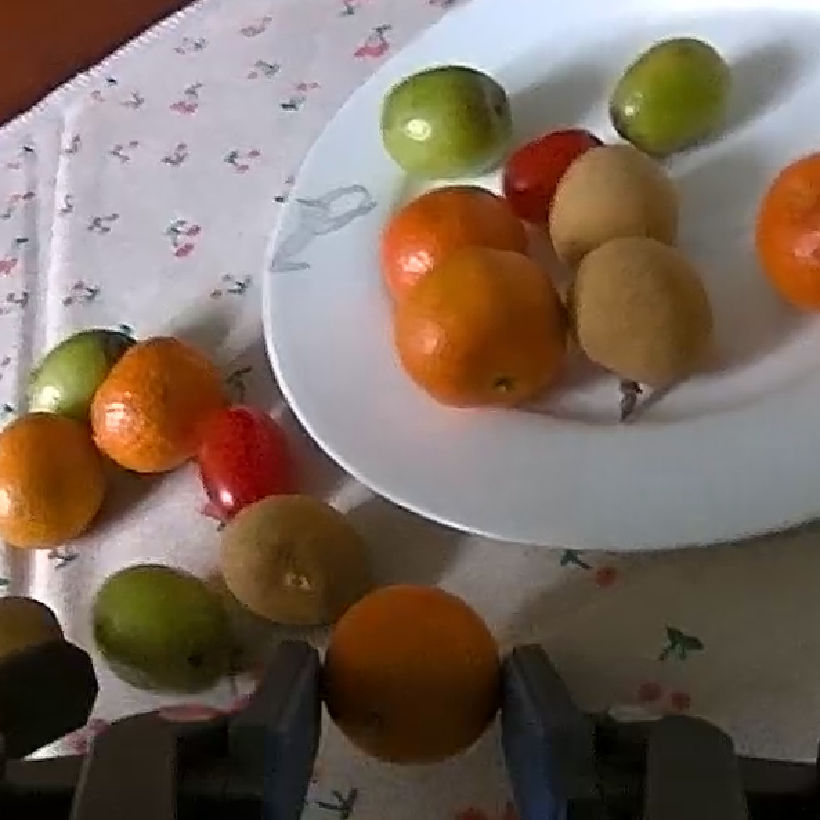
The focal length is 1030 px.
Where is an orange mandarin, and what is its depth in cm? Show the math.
Location: (411, 674)
Opposite edges: (412, 584), (412, 765)
Size in pixels = 765 - 584 = 181 px
Real size ~ 2.5 cm
Depth = focal length * real size / size in pixels = 1030 * 2.5 / 181 = 14.2 cm
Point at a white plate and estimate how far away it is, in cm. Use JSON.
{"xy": [696, 505], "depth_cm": 17.1}
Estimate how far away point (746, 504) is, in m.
0.166
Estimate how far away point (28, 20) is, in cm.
39.6
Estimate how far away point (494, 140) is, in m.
0.247
